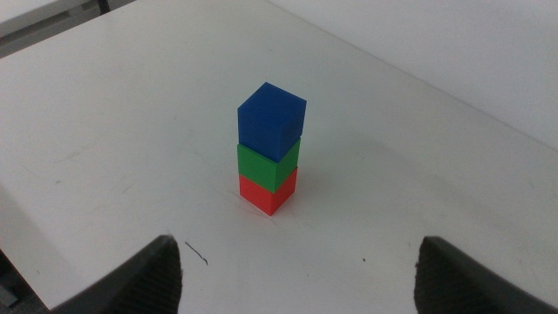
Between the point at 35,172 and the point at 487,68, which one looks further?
the point at 487,68

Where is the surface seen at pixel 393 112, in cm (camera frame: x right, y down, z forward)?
(18.8, -7.2, 61.5)

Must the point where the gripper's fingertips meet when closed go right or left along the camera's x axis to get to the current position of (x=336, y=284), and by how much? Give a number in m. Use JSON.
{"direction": "right", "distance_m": 0.062}

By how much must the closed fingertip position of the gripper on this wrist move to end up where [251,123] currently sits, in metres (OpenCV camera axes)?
(-0.028, -0.067, 0.264)

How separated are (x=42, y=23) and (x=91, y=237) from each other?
52.9 cm

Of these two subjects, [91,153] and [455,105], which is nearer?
[91,153]

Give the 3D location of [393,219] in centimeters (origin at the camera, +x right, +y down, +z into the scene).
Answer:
(14.9, 7.4, 48.7)

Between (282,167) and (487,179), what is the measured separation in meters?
0.309

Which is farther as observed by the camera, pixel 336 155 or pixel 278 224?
pixel 336 155

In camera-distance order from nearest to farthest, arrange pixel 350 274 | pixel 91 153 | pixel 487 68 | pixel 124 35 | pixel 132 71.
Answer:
pixel 350 274, pixel 91 153, pixel 487 68, pixel 132 71, pixel 124 35

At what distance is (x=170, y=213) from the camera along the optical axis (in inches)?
18.58

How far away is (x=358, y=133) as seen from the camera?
0.581 metres

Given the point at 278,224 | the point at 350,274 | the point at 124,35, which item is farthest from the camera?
the point at 124,35

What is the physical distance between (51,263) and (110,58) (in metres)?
0.364

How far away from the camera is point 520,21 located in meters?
0.525

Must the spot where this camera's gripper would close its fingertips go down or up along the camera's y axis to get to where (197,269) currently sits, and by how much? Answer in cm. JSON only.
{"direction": "down", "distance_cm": 8.8}

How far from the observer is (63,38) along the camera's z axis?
0.680 metres

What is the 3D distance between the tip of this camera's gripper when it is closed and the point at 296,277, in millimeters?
326

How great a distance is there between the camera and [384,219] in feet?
1.595

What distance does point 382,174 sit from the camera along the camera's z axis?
53.4cm

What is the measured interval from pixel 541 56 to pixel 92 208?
2.006ft

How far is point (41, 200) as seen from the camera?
0.473m

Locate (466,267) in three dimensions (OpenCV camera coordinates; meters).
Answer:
(0.046, 0.026, 0.094)

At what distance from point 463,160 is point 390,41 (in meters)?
0.243

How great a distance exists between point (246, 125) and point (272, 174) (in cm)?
6.2

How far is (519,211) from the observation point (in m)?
0.509

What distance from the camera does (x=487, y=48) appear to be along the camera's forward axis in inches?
22.59
